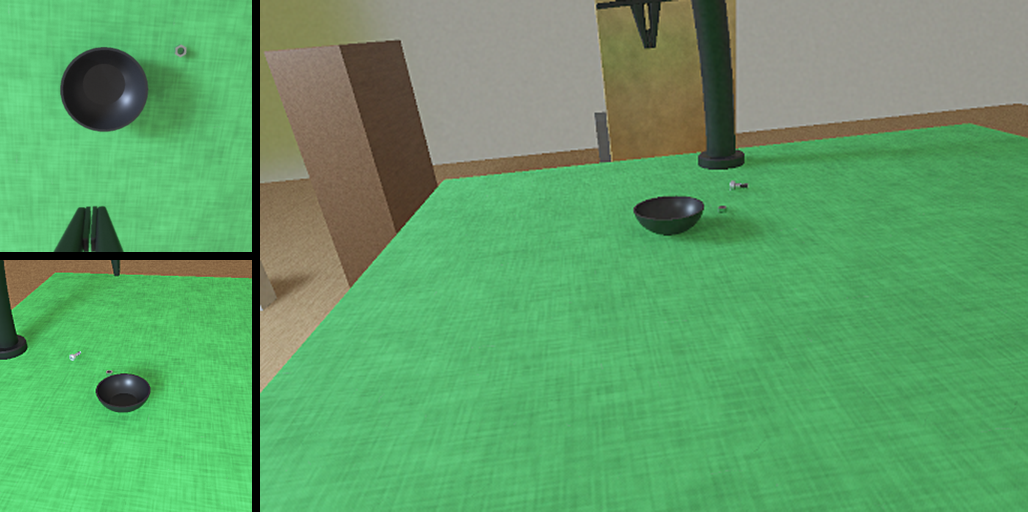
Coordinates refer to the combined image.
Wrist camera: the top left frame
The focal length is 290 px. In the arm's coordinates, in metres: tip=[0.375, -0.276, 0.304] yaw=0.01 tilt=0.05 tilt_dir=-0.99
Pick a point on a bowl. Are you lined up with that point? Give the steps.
Bowl: pixel (103, 89)
Spot straight below the gripper: (95, 84)
Gap right in the image ≈ 0.010 m
Gap up in the image ≈ -0.007 m
Image right, in the arm's axes = (cos(yaw), sin(yaw)) = (cos(0.01), sin(0.01)) = (1.000, 0.010)
Image up, in the arm's axes = (-sin(yaw), cos(yaw)) = (-0.010, 1.000)
Move = gap right × image right + gap up × image up = 0.010 × (1.000, 0.010) + (-0.007) × (-0.010, 1.000) = (0.010, -0.007) m
Goal = tip + move = (0.375, -0.276) + (0.010, -0.007) = (0.385, -0.283) m
Length of the move = √(0.010² + (-0.007)²) = 0.012 m
Lined up (within 0.02 m)? 0.012 < 0.02, so yes
